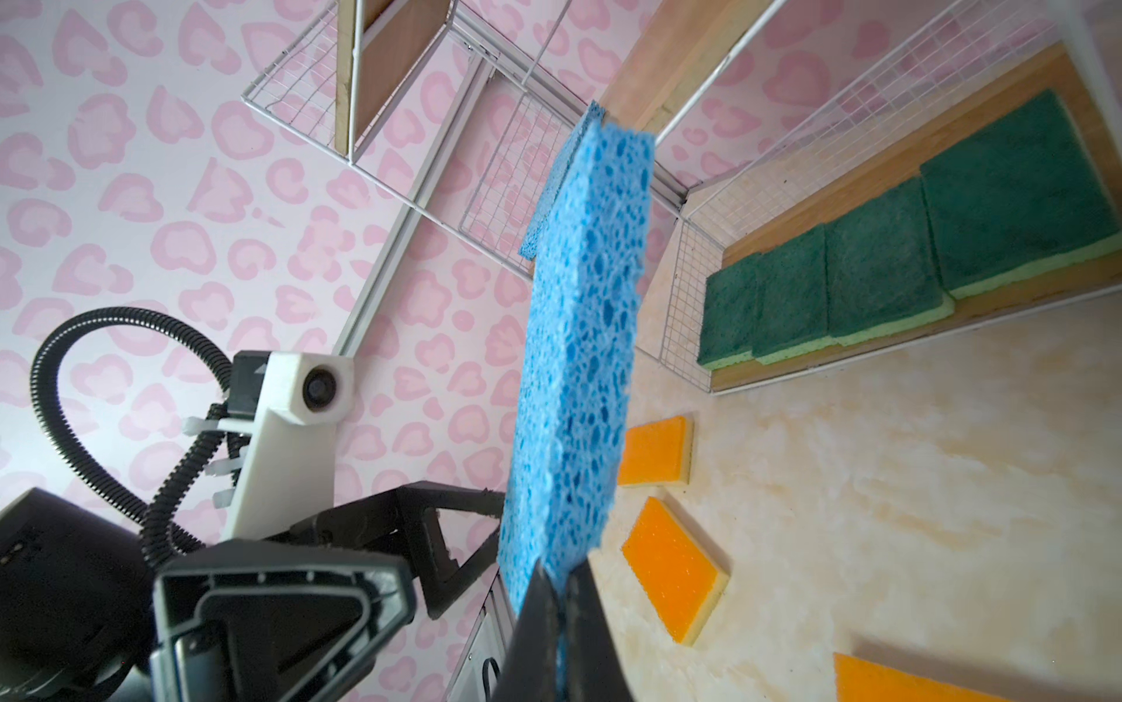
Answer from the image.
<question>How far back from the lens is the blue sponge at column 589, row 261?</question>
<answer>Maybe 8.4 centimeters.</answer>
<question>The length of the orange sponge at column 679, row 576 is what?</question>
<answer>I'd say 10.9 centimeters.</answer>
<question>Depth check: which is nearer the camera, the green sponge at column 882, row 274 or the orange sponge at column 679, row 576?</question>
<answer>That's the green sponge.</answer>
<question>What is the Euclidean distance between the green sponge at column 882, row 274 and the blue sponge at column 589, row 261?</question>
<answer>Best guess: 32.1 centimeters.</answer>
